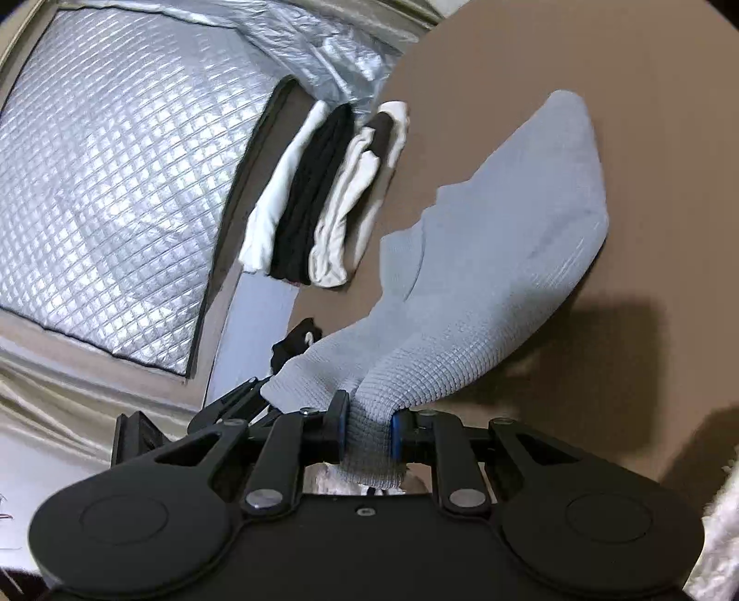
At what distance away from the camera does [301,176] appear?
52.2 cm

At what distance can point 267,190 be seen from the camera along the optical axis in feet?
1.69

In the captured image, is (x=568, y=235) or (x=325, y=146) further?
(x=325, y=146)

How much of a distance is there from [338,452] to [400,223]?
1.426 ft

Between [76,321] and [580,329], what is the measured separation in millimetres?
1510

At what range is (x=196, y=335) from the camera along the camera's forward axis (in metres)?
1.21

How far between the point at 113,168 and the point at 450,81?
116.8 centimetres

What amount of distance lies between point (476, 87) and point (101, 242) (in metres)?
1.28

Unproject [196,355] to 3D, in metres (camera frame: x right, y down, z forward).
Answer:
(-0.682, 0.129, 1.234)

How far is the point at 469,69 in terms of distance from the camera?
41.6 centimetres

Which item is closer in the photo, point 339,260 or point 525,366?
point 525,366

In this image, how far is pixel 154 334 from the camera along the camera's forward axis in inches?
44.17

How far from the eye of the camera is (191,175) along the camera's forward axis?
97.9 centimetres

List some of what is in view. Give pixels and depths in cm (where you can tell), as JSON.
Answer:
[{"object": "garment", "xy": [499, 277]}, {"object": "silver quilted cover", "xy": [115, 176], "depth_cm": 91.1}]

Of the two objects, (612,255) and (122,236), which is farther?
(122,236)

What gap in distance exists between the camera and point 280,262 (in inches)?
21.92

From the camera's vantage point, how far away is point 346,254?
583 mm

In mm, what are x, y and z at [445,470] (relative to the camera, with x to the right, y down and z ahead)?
(16, 31, 67)
